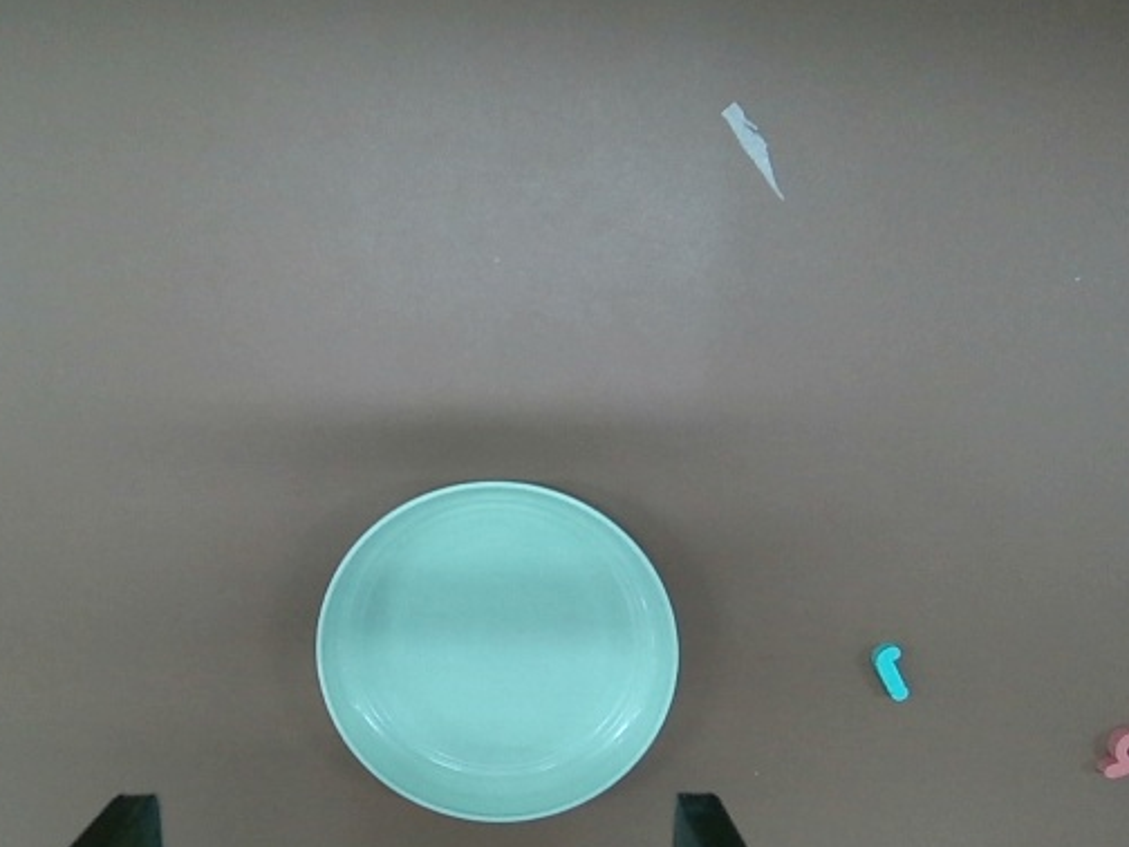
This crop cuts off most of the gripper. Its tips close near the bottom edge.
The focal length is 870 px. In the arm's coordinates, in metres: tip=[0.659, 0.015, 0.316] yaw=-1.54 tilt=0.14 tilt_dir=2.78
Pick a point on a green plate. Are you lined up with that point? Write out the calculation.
Green plate: at (500, 630)
Spot straight below the gripper: (488, 468)
Error right in the image ≈ 0.006 m
Error up in the image ≈ -0.092 m
Image right, in the arm's axes = (cos(yaw), sin(yaw)) = (cos(-1.54), sin(-1.54)) = (0.031, -1.000)
Image up, in the arm's axes = (-sin(yaw), cos(yaw)) = (1.000, 0.031)
Move = error right × image right + error up × image up = 0.006 × (0.031, -1.000) + (-0.092) × (1.000, 0.031) = (-0.092, -0.009) m
Target = tip + move = (0.659, 0.015) + (-0.092, -0.009) = (0.567, 0.006) m
Length of the move = √((-0.092)² + (-0.009)²) = 0.092 m
Lined up (within 0.02 m)? 0.092 ≥ 0.02, so no
